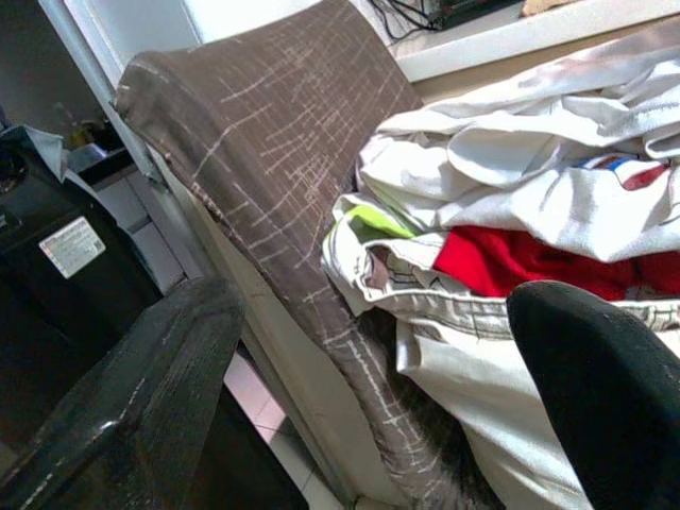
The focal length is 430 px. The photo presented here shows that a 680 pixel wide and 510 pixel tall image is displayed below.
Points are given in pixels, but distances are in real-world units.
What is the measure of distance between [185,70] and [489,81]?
381mm

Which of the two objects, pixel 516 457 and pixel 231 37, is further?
pixel 231 37

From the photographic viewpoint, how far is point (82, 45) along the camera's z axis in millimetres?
465

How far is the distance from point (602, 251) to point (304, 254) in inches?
8.21

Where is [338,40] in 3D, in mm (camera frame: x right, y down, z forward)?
(-7, -244, 484)

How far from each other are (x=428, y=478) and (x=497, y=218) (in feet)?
0.904

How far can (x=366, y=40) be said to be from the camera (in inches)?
20.28

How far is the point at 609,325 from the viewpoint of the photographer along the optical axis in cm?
7.0

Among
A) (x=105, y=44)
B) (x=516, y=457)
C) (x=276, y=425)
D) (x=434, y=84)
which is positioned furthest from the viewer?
(x=276, y=425)

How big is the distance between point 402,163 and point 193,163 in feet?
0.536

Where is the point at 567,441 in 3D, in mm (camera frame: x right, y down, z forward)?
(41, 34, 77)

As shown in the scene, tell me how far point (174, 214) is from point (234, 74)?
0.852 ft

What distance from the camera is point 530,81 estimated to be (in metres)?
0.306

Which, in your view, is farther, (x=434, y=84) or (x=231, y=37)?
(x=434, y=84)

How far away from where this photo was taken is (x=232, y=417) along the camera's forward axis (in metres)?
0.680

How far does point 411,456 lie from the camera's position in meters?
0.398

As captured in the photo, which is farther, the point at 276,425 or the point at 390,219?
the point at 276,425

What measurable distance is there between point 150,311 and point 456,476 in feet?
1.400

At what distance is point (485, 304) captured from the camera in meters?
0.264

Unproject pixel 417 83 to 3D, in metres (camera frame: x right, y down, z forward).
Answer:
(0.097, -0.230, 0.570)

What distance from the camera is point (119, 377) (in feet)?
0.201

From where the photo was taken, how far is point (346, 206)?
0.390 m

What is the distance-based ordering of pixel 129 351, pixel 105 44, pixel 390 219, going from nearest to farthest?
1. pixel 129 351
2. pixel 390 219
3. pixel 105 44
